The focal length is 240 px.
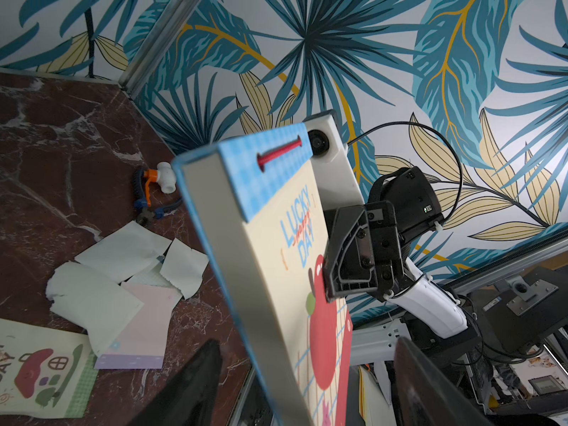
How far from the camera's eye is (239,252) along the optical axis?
0.07 meters

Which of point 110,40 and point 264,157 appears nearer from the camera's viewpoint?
point 264,157

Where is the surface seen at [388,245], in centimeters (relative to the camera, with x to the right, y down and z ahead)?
(9.1, 2.6, 19.7)

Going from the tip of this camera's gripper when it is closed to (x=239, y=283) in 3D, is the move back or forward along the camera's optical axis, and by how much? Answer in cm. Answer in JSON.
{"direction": "back", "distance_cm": 2.5}

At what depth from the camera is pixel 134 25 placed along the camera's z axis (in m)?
0.61

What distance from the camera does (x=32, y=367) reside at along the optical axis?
0.32m

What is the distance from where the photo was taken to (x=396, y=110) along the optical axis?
56.7 centimetres

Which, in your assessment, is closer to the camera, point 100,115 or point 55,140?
point 55,140

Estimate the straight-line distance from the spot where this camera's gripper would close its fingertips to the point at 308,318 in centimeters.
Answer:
1.0

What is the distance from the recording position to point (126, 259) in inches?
17.62

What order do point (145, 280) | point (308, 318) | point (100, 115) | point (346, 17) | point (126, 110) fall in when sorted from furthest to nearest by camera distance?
point (126, 110)
point (100, 115)
point (346, 17)
point (145, 280)
point (308, 318)

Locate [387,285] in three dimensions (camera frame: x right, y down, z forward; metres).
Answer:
(0.085, 0.056, 0.188)

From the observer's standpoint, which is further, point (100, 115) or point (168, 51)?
point (168, 51)

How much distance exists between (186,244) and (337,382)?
0.53 m

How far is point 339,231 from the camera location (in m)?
0.16

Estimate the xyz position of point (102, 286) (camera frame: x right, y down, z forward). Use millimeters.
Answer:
(-282, 108, 403)

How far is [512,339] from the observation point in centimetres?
52.2

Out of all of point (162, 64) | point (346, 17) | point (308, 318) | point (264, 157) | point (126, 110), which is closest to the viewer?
point (264, 157)

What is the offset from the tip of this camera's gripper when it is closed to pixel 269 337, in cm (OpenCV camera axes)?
(-1.4, -1.4, -2.0)

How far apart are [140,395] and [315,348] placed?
0.42 metres

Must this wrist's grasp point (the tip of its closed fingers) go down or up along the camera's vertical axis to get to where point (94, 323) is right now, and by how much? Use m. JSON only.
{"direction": "down", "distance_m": 0.102}

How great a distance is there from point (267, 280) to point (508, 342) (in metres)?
0.76

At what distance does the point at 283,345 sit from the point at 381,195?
229mm

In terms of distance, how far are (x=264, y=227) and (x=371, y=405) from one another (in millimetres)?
990

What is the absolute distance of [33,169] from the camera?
435 mm

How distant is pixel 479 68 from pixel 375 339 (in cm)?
59.3

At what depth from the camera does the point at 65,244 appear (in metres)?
0.41
